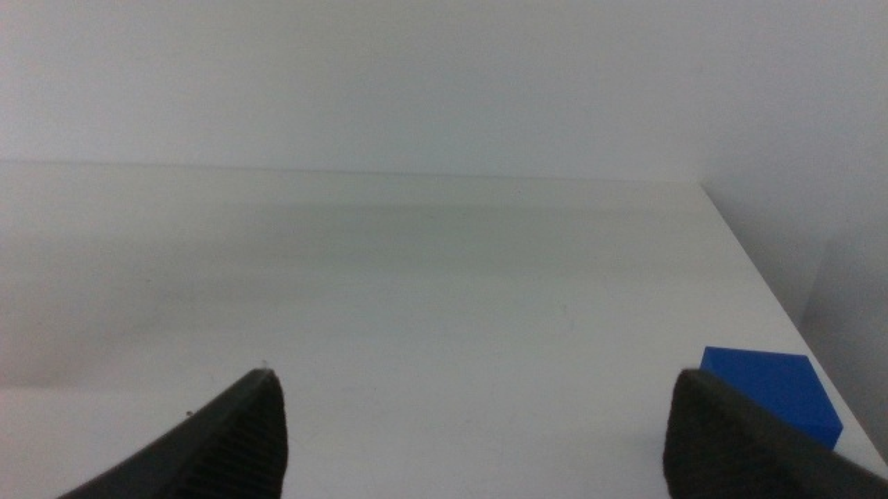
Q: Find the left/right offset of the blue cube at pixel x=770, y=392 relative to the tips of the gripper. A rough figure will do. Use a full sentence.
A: The lateral move that lines the hand up with the blue cube at pixel x=770, y=392 is 5 inches right.
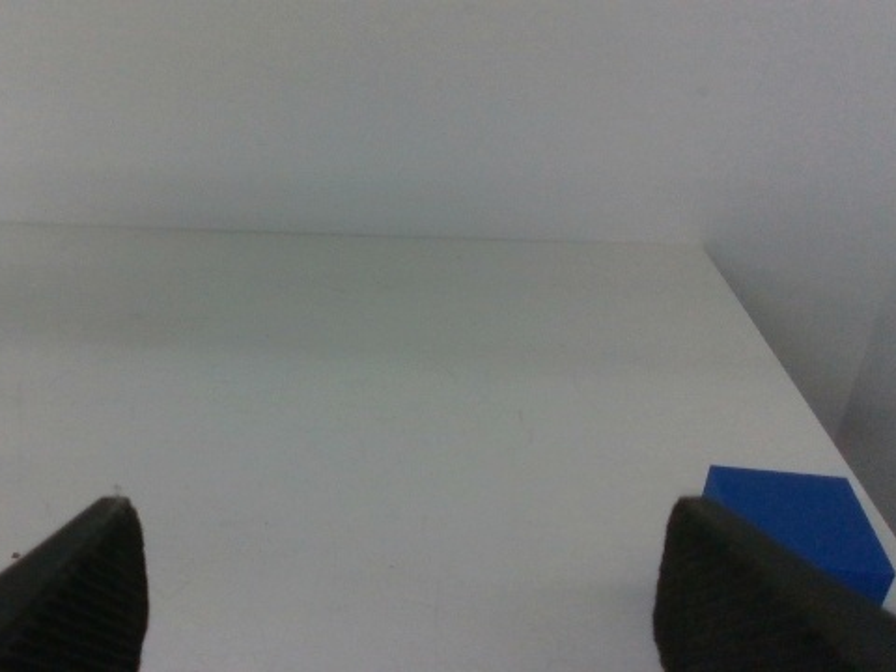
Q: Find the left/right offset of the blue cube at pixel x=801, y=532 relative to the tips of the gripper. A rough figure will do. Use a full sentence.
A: The lateral move that lines the hand up with the blue cube at pixel x=801, y=532 is 5 inches right.
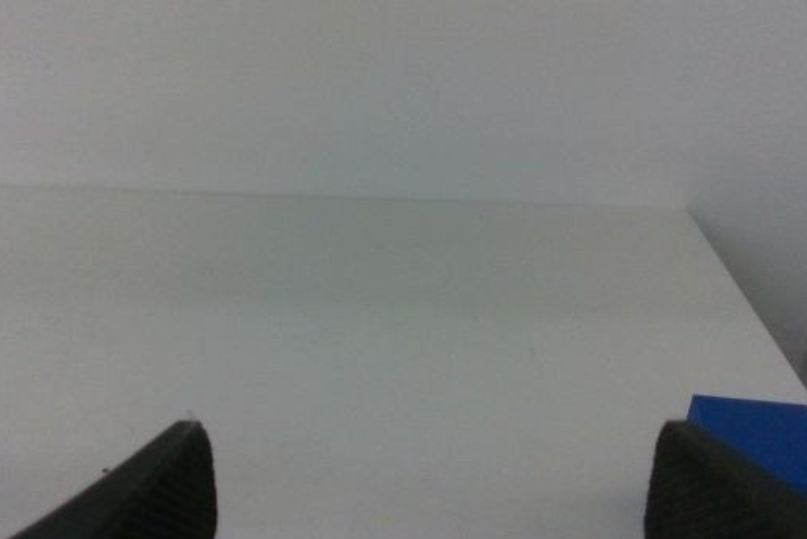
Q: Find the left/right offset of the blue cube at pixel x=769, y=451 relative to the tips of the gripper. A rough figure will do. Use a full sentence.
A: The lateral move that lines the hand up with the blue cube at pixel x=769, y=451 is 6 inches right.
